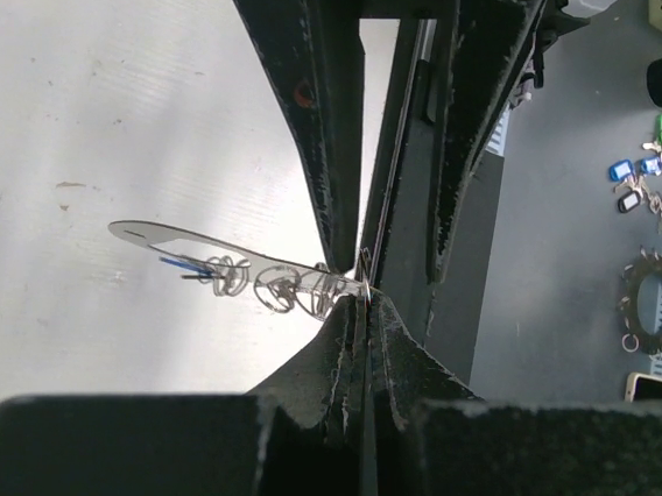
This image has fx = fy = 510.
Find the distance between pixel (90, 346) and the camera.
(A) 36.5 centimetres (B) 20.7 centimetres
(A) 36.5 centimetres

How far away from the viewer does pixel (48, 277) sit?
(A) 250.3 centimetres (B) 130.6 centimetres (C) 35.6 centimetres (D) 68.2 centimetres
(C) 35.6 centimetres

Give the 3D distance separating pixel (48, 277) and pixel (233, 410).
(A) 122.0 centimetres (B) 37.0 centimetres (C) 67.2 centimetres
(B) 37.0 centimetres

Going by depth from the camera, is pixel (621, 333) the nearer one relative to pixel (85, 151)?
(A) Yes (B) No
(B) No

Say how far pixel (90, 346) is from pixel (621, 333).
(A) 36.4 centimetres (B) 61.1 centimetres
(B) 61.1 centimetres

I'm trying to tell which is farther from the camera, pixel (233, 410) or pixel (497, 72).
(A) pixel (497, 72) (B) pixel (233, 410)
(A) pixel (497, 72)

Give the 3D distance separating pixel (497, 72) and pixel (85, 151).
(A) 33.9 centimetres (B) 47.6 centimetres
(A) 33.9 centimetres

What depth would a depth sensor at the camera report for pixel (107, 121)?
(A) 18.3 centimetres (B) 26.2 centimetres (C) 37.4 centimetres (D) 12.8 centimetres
(C) 37.4 centimetres

